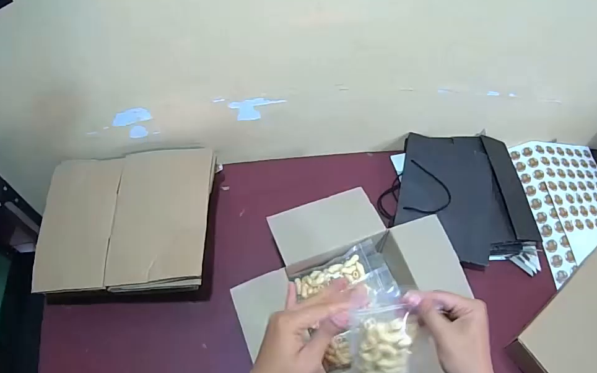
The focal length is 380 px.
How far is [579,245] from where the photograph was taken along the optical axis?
0.702 metres

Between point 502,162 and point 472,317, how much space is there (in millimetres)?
622

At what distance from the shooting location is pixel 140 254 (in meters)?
0.640

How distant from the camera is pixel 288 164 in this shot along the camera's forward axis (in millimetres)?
908

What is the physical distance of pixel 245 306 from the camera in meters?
0.595

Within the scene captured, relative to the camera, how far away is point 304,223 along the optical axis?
67.1cm

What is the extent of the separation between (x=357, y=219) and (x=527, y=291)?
416mm

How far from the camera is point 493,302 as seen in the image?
0.675m

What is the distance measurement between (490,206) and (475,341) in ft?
1.693

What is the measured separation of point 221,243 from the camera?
30.57 inches

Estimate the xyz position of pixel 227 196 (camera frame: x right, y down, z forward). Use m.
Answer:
(-0.161, 0.020, 0.853)

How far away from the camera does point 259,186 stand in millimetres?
864

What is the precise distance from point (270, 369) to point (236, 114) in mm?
564

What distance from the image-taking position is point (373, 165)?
2.922 feet

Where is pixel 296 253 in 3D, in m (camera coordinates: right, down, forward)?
(-0.004, 0.114, 0.639)

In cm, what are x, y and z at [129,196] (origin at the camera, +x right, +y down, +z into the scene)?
(-33.7, 0.9, 70.8)
